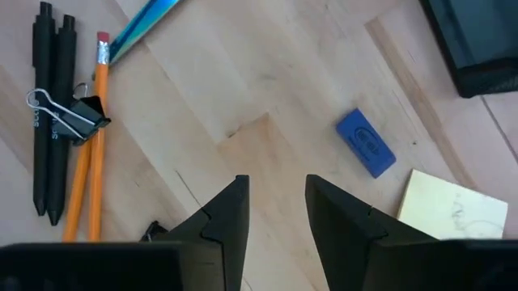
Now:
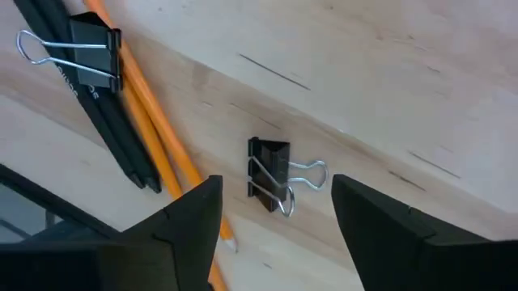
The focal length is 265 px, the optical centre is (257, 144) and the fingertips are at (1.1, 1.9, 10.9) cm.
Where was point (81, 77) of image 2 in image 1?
[54, 125]
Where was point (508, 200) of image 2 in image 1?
out of view
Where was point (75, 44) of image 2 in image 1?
[70, 111]
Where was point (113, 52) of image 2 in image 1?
[96, 130]
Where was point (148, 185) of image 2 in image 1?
[48, 214]
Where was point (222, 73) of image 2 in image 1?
[157, 172]
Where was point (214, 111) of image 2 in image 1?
[138, 190]
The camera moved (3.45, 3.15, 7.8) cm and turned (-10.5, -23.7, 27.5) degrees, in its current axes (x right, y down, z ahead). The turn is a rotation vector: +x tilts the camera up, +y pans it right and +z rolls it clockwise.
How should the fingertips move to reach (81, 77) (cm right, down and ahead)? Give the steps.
In image 1: (54, 125)
Lens distortion: small
Without the rotation = (54, 125) rotated by (10.5, 23.7, -27.5) degrees = (190, 141)
Shift in x = 190 - 81 = 109 px
Pixels from centre = 190 - 257 = -67 px
Depth = (focal length * move right - pixels from centre * move ahead) / shift = (265 * 3.45 - (-67) * 7.8) / 109 = (914.25 - (-522.6)) / 109 = 1436.85 / 109 = 13.2 cm
Right of the camera = (x - centre x) * depth / focal length = (81 - 257) * 13.2 / 265 = -8.8 cm
Down from the camera = (y - centre y) * depth / focal length = (77 - 144) * 13.2 / 265 = -3.3 cm
From the fingertips = (right, down, depth) - fingertips = (-8.8, -3.3, 13.2) - (1.1, 1.9, 10.9) = (-9.9, -5.2, 2.3) cm
If I closed now, would that point be between the fingertips? no
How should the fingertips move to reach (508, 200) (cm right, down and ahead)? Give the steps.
In image 1: out of view, so can't triangulate
Estimated depth ≈ 11.3 cm
Right of the camera ≈ 10.9 cm
Down from the camera ≈ 2.5 cm
From the fingertips = (right, down, depth) - fingertips = (10.9, 2.5, 11.3) - (1.1, 1.9, 10.9) = (9.8, 0.6, 0.4) cm
If I closed now, would that point be between the fingertips? no
